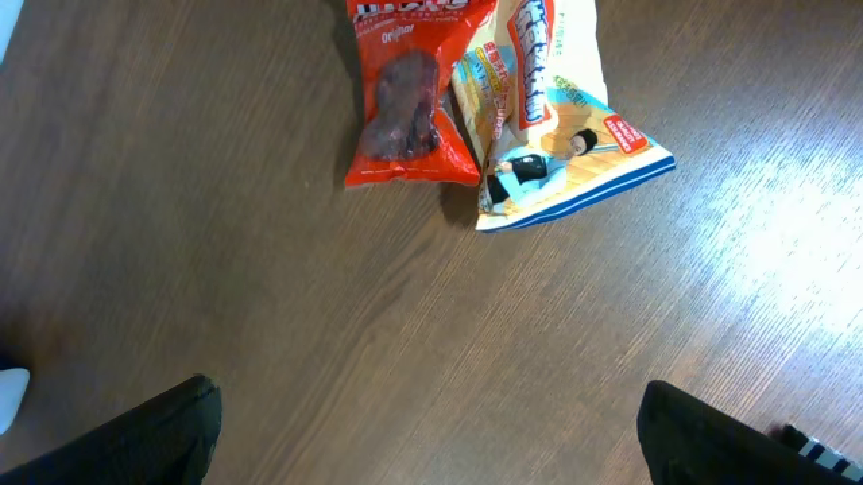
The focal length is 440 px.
Question: As seen by the hand camera, should the hand move up or down to line up on the red snack bag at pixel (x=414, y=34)?
Answer: up

Question: If I'm the end effector, what's the offset to the packet at pixel (x=564, y=155) from my fingertips? Measure in inches.
Answer: right by 3.5 inches, up by 0.1 inches, forward by 8.5 inches

Question: Estimate how much forward motion is left before the fingertips draw even with the red snack bag. Measure in inches.
Answer: 9.8 inches

Question: What's the lateral misalignment of the red snack bag relative to the jaws? Measure in inches.
Answer: left by 0.4 inches

